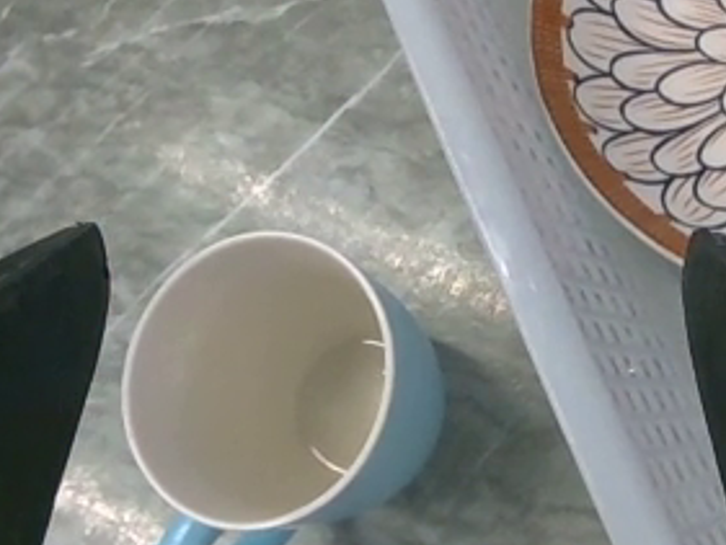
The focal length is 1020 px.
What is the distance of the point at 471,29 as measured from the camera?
0.328 meters

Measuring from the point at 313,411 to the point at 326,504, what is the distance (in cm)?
10.2

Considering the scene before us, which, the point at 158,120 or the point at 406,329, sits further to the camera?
the point at 158,120

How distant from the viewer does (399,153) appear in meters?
0.406

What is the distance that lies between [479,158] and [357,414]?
129mm

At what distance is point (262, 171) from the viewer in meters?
0.424

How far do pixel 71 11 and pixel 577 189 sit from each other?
0.270 m

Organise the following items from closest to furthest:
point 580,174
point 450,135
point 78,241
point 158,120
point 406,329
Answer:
point 78,241 → point 450,135 → point 406,329 → point 580,174 → point 158,120

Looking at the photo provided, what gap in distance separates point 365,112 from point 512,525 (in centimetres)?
16.9

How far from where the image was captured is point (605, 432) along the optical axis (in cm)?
25.6

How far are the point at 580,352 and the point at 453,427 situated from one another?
0.388 ft

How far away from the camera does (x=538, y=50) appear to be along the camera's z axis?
345 mm

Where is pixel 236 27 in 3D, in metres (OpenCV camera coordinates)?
(-0.056, -0.109, 0.445)

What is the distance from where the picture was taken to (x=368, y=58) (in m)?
0.420

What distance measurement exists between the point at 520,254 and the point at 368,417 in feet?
0.400

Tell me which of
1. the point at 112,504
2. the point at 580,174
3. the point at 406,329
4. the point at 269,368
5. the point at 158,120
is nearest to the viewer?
the point at 406,329

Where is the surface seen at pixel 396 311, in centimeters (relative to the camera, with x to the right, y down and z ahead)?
(1.0, 1.1, 30.2)

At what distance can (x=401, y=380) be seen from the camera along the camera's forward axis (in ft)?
0.943

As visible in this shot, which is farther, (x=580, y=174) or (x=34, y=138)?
(x=34, y=138)

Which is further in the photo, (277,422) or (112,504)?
(112,504)

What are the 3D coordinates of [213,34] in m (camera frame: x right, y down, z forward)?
(-0.067, -0.106, 0.448)

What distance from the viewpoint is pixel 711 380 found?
0.443 ft

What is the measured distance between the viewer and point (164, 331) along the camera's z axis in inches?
12.21
